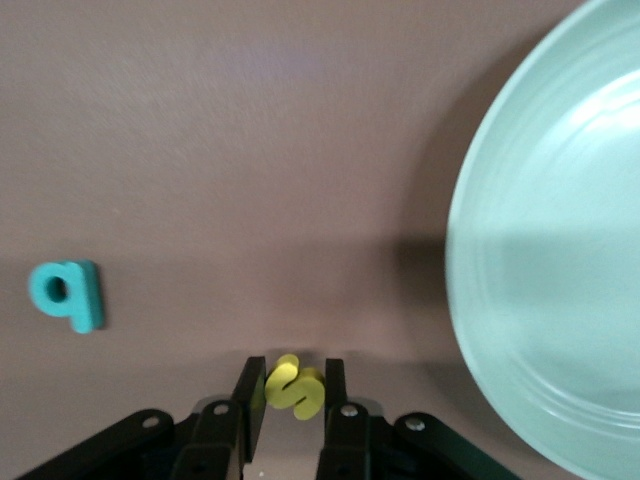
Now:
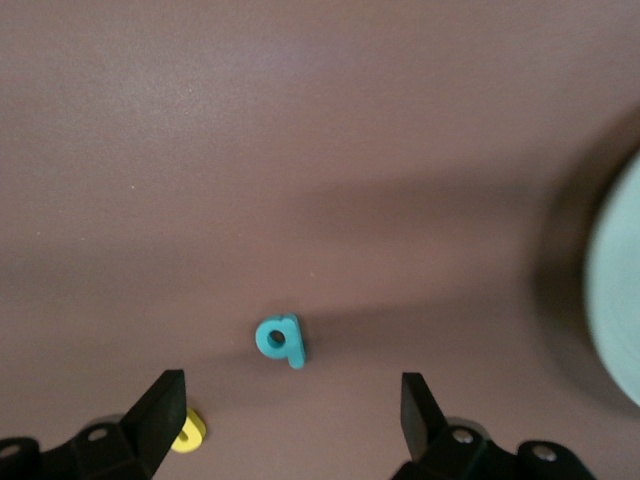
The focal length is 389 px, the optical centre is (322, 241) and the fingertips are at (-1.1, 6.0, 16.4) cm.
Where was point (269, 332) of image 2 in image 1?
[48, 277]
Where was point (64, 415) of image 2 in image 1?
out of view
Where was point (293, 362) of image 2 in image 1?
[77, 325]
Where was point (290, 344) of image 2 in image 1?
[75, 300]
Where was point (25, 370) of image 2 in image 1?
out of view
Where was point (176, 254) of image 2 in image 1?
out of view
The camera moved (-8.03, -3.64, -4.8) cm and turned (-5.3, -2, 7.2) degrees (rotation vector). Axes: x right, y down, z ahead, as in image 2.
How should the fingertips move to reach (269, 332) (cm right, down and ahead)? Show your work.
In image 1: (48, 277)
Lens distortion: small
Corrected for the turn = (48, 277) rotated by (5.3, 2, -7.2) degrees = (74, 273)
Disparity in x = 74 − 269 = -195 px
Pixels from centre = 74 − 322 = -248 px
Depth = (focal length × move right − pixels from centre × move ahead) ÷ disparity = (389 × (-8.03) − (-248) × (-4.8)) ÷ (-195) = (-3123.67 − 1190.4) ÷ (-195) = -4314.07 ÷ (-195) = 22.1 cm
Right of the camera = (x − centre x) × depth ÷ focal length = (269 − 322) × 22.1 ÷ 389 = -3.0 cm
Down from the camera = (y − centre y) × depth ÷ focal length = (332 − 241) × 22.1 ÷ 389 = 5.2 cm
Offset = (right, down, depth) − fingertips = (-3.0, 5.2, 22.1) − (-1.1, 6.0, 16.4) = (-1.9, -0.8, 5.7) cm
Between the fingers? no
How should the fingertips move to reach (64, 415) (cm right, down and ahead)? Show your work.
In image 1: out of view, so can't triangulate
Estimated depth ≈ 24.9 cm
Right of the camera ≈ -16.8 cm
Down from the camera ≈ 11.3 cm
Offset = (right, down, depth) − fingertips = (-16.8, 11.3, 24.9) − (-1.1, 6.0, 16.4) = (-15.7, 5.3, 8.5) cm
Between the fingers? no
